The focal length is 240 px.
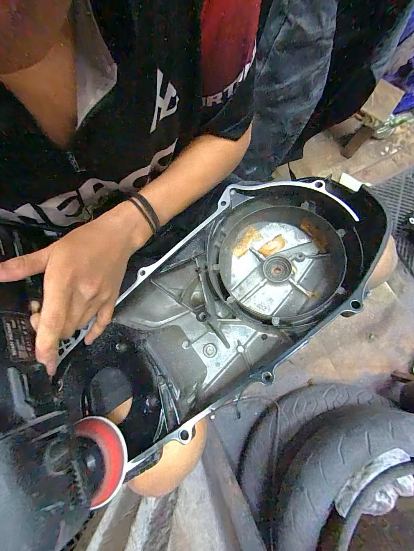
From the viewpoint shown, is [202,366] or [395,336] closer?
[202,366]

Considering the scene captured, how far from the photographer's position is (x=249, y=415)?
0.695 m

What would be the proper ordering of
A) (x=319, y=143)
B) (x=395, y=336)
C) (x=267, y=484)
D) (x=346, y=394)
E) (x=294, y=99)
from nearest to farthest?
(x=294, y=99), (x=267, y=484), (x=346, y=394), (x=395, y=336), (x=319, y=143)

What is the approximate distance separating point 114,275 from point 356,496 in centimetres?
48.4

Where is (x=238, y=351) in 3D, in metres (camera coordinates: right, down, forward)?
(0.039, 0.095, 0.302)

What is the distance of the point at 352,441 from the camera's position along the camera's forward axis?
41.4 cm

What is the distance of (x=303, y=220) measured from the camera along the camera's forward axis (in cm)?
32.5

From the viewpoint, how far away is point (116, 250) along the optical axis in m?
0.265

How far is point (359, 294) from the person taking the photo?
0.234 meters

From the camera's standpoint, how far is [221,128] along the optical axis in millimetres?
298

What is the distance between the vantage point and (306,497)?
399mm

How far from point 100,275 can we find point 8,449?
0.476ft

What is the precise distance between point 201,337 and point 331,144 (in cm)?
86.9

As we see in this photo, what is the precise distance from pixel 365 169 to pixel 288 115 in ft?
1.847

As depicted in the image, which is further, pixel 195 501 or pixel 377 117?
pixel 377 117

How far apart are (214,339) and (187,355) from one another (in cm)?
3.8

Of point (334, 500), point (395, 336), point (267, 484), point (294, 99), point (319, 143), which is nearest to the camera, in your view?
point (334, 500)

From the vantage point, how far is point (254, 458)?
0.602 metres

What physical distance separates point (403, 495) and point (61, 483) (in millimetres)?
472

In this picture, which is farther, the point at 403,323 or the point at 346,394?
the point at 403,323

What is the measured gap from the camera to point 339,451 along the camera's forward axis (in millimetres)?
409

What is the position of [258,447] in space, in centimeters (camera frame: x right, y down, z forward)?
(12.9, 43.1, 61.1)

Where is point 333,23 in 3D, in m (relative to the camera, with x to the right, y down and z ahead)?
(0.192, -0.382, 0.354)
